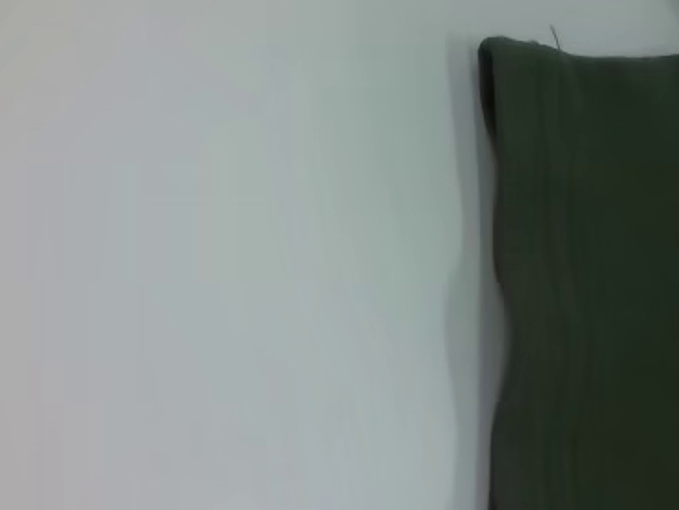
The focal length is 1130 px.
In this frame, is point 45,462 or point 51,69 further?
point 51,69

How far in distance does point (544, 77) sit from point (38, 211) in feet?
0.398

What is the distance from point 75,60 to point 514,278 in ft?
0.328

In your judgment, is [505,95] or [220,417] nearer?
[220,417]

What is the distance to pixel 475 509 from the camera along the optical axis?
21.5 cm

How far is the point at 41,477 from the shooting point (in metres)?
0.189

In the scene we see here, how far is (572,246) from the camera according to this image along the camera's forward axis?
249 millimetres

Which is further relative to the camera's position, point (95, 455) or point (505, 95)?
point (505, 95)

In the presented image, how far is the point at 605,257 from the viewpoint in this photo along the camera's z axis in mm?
251

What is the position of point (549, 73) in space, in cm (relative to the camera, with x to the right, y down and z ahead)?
(4.9, -4.3, 26.5)

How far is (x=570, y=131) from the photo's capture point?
26.2 centimetres

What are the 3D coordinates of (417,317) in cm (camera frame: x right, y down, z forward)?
(1.6, 1.3, 22.9)

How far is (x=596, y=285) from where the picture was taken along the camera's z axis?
9.70 inches

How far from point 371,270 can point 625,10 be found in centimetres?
11.4

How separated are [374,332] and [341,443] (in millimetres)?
25

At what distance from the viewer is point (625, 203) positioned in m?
0.260

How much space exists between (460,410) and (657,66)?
0.113m

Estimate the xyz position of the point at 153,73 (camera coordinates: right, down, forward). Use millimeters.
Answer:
(-38, -37, 232)

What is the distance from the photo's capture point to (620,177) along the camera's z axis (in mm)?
263

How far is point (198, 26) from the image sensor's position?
0.241m

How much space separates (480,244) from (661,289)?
0.144 feet
